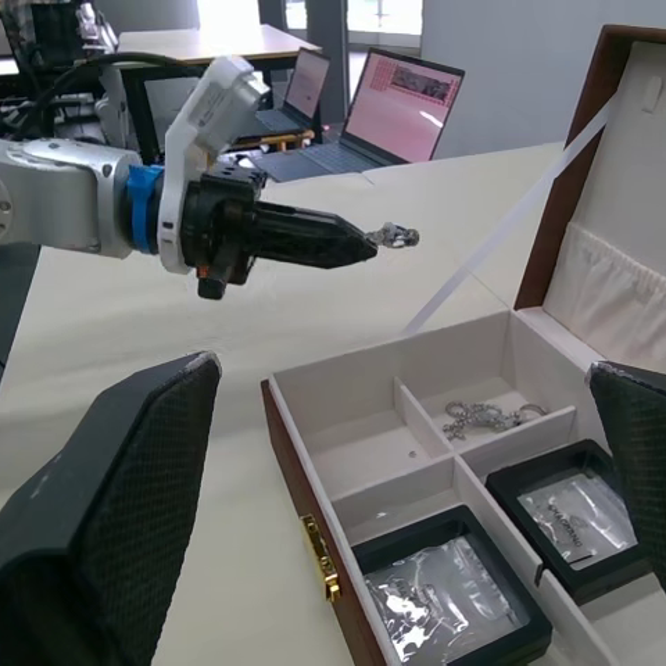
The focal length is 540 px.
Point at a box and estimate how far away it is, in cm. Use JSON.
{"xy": [584, 579], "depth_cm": 23.1}
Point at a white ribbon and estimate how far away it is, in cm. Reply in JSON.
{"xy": [539, 190], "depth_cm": 30.7}
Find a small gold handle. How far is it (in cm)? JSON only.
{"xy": [329, 579], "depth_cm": 21.0}
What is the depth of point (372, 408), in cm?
33.4
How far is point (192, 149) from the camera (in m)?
0.28
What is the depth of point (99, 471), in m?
0.06
